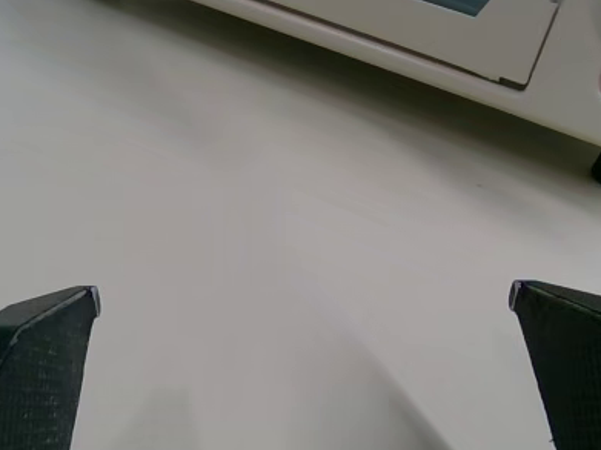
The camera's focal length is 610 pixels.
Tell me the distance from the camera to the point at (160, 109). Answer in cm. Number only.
24.3

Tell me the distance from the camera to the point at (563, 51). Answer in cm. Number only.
21.2

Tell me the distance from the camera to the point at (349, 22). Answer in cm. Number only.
24.2

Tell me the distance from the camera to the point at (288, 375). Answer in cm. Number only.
13.3

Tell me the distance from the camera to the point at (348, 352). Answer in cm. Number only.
14.0

